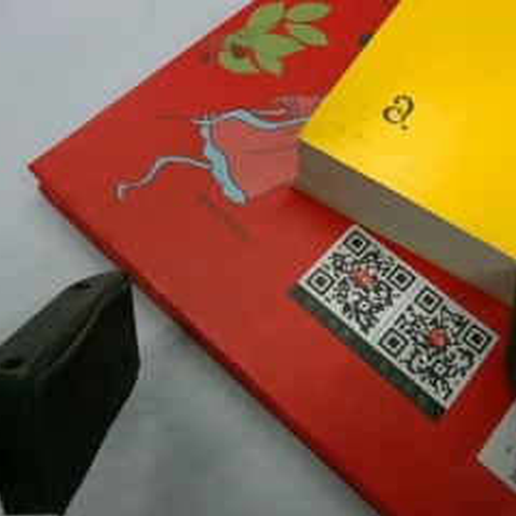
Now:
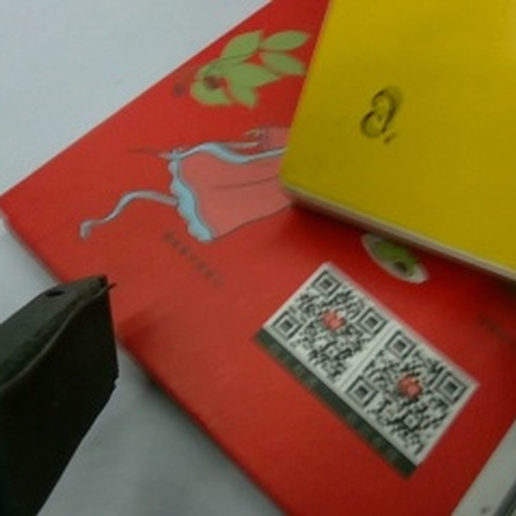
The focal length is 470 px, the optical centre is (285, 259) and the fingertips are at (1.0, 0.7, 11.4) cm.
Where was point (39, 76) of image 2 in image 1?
[64, 44]
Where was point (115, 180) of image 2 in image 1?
[149, 144]
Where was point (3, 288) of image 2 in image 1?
[41, 249]
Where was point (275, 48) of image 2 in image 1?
[298, 19]
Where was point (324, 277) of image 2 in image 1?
[354, 236]
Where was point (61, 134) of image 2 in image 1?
[89, 102]
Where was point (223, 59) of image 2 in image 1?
[249, 29]
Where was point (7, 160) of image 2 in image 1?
[37, 126]
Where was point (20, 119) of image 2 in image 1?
[47, 86]
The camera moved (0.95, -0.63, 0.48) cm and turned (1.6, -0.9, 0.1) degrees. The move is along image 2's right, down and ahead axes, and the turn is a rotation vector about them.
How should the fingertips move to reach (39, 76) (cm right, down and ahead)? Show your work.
Same point in image 1: (64, 44)
Lens distortion: small
With the camera's turn undone = (64, 44) rotated by (-1.6, 0.9, -0.1) degrees = (75, 62)
Shift in x = 75 - 39 = 36 px
Pixels from centre = 75 - 285 = -210 px
Depth = (focal length * move right - pixels from centre * move ahead) / shift = (470 * 0.95 - (-210) * 0.48) / 36 = (446.5 - (-100.8)) / 36 = 547.3 / 36 = 15.2 cm
Right of the camera = (x - centre x) * depth / focal length = (39 - 285) * 15.2 / 470 = -8.0 cm
Down from the camera = (y - centre y) * depth / focal length = (76 - 259) * 15.2 / 470 = -5.9 cm
Offset = (right, down, depth) - fingertips = (-8.0, -5.9, 15.2) - (1.0, 0.7, 11.4) = (-9.0, -6.6, 3.8) cm
If I closed now, would that point be between the fingertips? no
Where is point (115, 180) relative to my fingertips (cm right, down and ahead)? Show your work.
Same point in image 1: (149, 144)
Lens distortion: small
With the camera's turn undone = (149, 144) rotated by (-1.6, 0.9, -0.1) degrees = (158, 159)
Shift in x = 158 - 115 = 43 px
Pixels from centre = 158 - 285 = -127 px
Depth = (focal length * move right - pixels from centre * move ahead) / shift = (470 * 0.95 - (-127) * 0.48) / 43 = (446.5 - (-60.96)) / 43 = 507.46 / 43 = 11.8 cm
Right of the camera = (x - centre x) * depth / focal length = (115 - 285) * 11.8 / 470 = -4.3 cm
Down from the camera = (y - centre y) * depth / focal length = (180 - 259) * 11.8 / 470 = -2.0 cm
Offset = (right, down, depth) - fingertips = (-4.3, -2.0, 11.8) - (1.0, 0.7, 11.4) = (-5.3, -2.7, 0.4) cm
If I closed now, would that point be between the fingertips? no
